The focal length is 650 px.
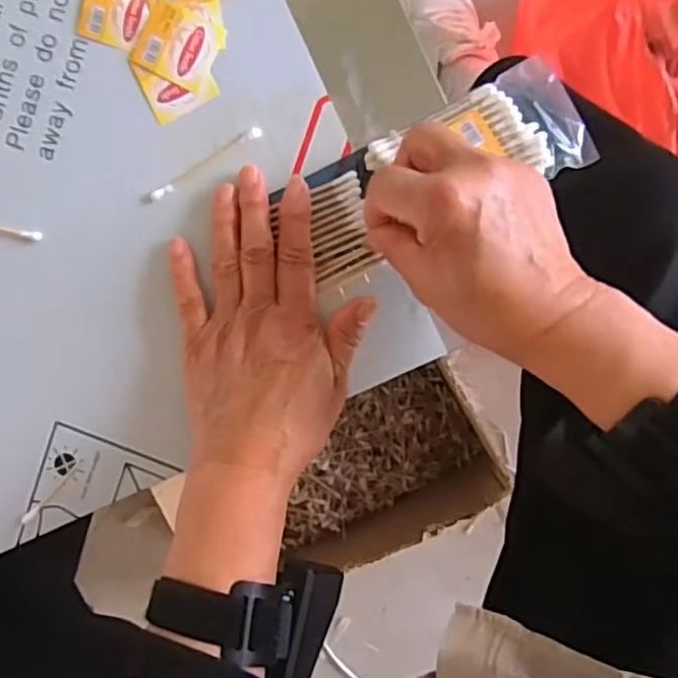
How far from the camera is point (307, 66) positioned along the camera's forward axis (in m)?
0.357

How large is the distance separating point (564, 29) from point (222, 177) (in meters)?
0.398

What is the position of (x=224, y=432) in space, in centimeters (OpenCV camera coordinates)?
(-6.2, 4.8, 33.8)

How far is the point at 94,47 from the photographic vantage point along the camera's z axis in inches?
14.03

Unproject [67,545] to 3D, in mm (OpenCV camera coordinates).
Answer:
(-185, 138, 427)

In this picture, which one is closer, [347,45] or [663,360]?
[663,360]

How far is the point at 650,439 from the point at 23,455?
13.33 inches

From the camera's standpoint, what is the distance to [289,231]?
353mm

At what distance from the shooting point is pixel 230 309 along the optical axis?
1.160 ft

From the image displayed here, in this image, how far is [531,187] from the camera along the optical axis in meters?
0.302

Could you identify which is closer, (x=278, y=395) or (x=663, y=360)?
(x=663, y=360)

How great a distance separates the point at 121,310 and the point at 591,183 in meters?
0.302

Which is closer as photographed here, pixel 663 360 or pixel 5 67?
pixel 663 360

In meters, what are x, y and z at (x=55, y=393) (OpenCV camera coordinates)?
(-0.174, 0.033, 0.382)

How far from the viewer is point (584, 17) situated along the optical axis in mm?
569

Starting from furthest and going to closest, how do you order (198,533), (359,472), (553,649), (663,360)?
1. (359,472)
2. (553,649)
3. (198,533)
4. (663,360)

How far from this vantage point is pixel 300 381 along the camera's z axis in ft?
1.115

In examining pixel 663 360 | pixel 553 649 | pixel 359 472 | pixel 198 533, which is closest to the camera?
pixel 663 360

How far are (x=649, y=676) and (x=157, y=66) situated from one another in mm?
408

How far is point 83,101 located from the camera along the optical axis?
36.2cm

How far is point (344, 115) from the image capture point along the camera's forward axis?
360mm

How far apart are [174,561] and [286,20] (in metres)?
0.295

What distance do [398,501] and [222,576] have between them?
0.533 m
